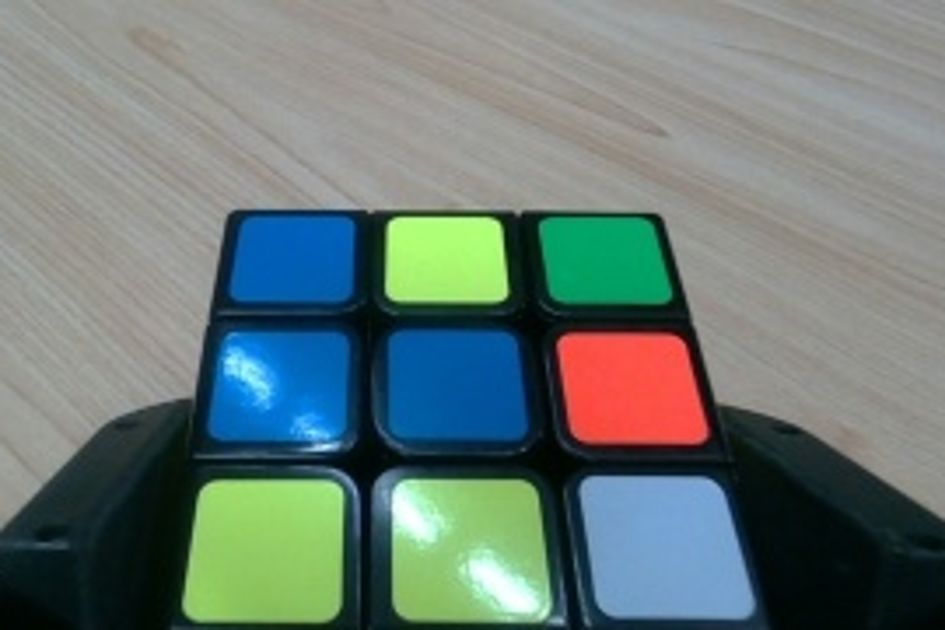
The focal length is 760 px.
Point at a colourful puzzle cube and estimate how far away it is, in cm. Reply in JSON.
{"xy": [467, 586], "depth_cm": 6.3}
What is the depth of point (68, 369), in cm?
15.4
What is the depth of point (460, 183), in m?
0.183
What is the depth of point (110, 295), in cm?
16.5
